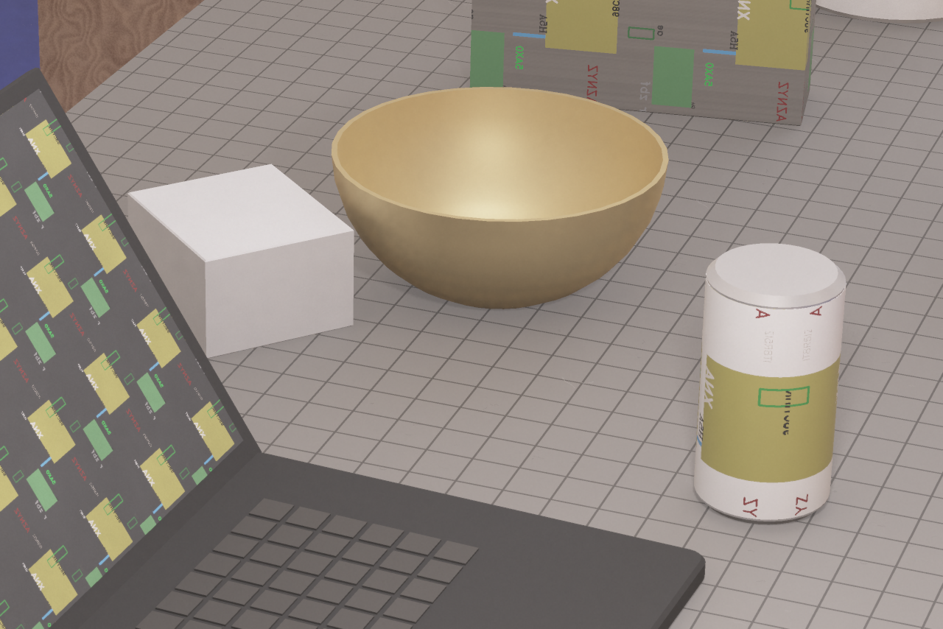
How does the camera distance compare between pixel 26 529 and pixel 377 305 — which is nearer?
pixel 26 529

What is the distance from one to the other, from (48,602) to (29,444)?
7.4cm

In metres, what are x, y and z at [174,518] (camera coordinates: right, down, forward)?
(-0.139, 0.096, 1.620)

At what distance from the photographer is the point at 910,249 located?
194.6 cm

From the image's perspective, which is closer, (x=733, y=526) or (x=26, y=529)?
(x=26, y=529)

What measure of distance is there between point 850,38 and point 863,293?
38.0 cm

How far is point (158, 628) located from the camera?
1.538 metres

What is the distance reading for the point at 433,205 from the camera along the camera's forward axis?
1.939m

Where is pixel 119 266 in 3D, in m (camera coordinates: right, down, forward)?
(-0.168, -0.023, 1.649)

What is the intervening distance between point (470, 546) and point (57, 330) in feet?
0.709

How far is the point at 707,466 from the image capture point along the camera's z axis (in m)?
1.660

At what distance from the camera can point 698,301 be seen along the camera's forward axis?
73.99 inches

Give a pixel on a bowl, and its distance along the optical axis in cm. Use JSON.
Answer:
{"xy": [499, 178], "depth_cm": 195.2}

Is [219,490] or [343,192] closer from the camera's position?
[219,490]

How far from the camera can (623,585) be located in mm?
1583

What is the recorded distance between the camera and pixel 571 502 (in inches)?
65.97

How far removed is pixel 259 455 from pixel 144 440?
8.3 centimetres

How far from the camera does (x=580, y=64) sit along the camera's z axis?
210.9 cm
